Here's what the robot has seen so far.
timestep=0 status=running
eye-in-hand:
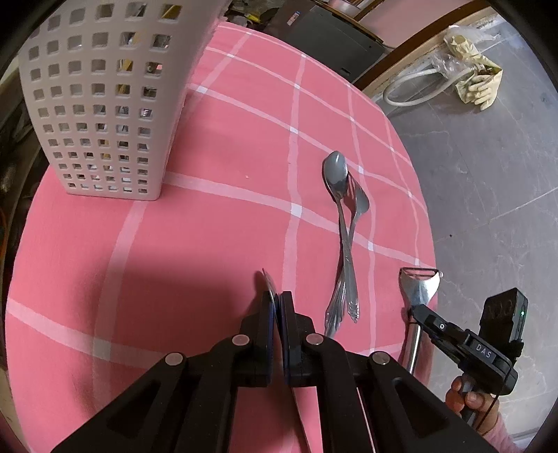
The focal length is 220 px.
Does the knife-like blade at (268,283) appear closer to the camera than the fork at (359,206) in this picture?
Yes.

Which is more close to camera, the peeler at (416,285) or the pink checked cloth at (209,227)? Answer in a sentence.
Out of the peeler at (416,285) and the pink checked cloth at (209,227), closest to the camera is the pink checked cloth.

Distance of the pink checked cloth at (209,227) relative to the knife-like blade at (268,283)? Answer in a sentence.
The distance from the knife-like blade at (268,283) to the pink checked cloth at (209,227) is 1.9 inches.

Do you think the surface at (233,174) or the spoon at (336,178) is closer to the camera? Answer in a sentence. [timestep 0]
Out of the surface at (233,174) and the spoon at (336,178), closest to the camera is the surface at (233,174).

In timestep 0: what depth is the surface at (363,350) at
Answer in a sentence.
Measured from the camera, the surface at (363,350) is 6.3 inches away.

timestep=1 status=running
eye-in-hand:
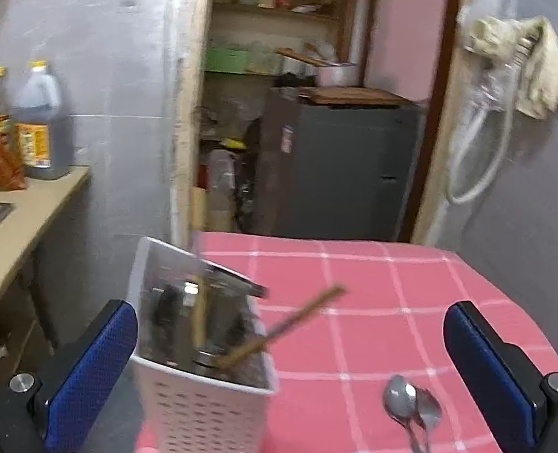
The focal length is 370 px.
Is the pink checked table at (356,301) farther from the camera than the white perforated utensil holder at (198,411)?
Yes.

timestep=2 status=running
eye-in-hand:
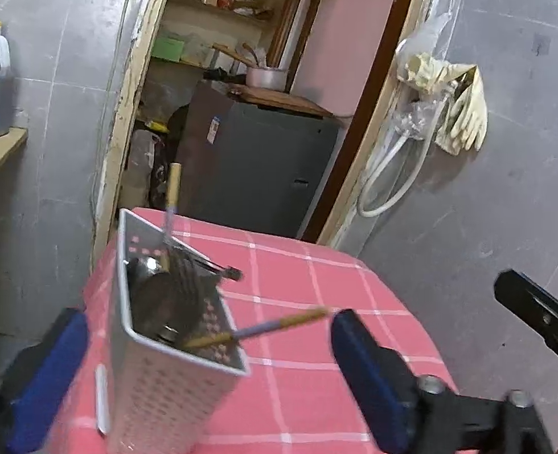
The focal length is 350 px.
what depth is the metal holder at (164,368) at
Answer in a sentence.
The distance between the lens and the metal holder at (164,368) is 6.4 inches.

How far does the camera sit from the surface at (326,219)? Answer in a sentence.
The surface at (326,219) is at a depth of 46.4 inches.

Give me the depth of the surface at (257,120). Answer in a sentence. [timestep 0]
The z-distance from the camera to the surface at (257,120) is 7.1 inches.

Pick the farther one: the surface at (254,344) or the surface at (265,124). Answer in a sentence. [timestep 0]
As for the surface at (254,344) and the surface at (265,124), the farther away is the surface at (265,124).

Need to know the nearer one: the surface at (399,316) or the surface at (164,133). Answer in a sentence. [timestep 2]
Between the surface at (164,133) and the surface at (399,316), the nearer to the camera turns out to be the surface at (399,316).

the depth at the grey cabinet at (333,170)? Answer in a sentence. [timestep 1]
The grey cabinet at (333,170) has a depth from the camera of 52.0 inches.

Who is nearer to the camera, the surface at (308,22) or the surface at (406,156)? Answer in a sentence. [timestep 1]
Looking at the surface at (308,22) and the surface at (406,156), what sits nearer the lens is the surface at (406,156).

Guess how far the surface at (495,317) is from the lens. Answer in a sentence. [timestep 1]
Relative to the camera, the surface at (495,317) sits at a depth of 17.7 inches.

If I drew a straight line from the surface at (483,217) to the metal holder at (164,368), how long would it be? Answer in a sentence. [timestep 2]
As the crow flies, the surface at (483,217) to the metal holder at (164,368) is 34.5 inches.

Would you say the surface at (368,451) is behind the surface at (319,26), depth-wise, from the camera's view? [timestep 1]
No.

